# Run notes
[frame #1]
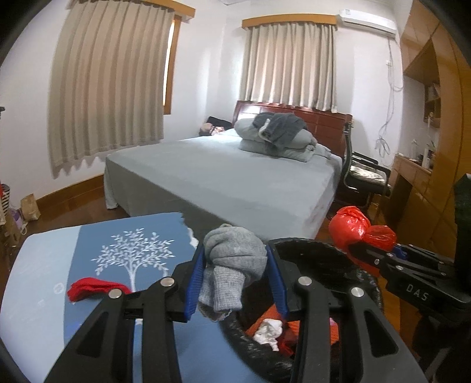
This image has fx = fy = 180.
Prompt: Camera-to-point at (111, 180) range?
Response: 1.36 m

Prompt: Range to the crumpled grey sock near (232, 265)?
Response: 0.09 m

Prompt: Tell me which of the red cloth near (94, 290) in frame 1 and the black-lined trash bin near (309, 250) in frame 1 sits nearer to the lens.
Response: the red cloth

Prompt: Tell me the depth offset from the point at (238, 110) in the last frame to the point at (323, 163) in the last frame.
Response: -1.12 m

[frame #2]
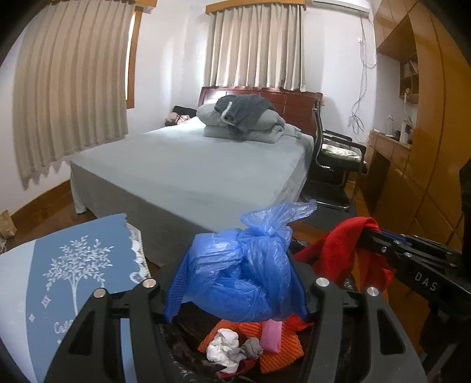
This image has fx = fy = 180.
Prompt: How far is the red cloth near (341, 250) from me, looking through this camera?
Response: 0.16 m

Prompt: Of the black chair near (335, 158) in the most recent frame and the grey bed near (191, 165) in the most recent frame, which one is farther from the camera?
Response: the black chair

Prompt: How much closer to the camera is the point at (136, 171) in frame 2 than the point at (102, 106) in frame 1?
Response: 0.58 m

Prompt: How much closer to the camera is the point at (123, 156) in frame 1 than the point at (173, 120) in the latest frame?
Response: 1.27 m

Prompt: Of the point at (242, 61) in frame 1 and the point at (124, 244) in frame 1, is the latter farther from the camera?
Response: no

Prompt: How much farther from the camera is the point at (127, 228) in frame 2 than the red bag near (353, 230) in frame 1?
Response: 0.24 m

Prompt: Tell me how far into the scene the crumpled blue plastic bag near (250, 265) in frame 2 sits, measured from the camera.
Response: 0.10 m

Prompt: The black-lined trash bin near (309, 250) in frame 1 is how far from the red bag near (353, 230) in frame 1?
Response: 0.29 m

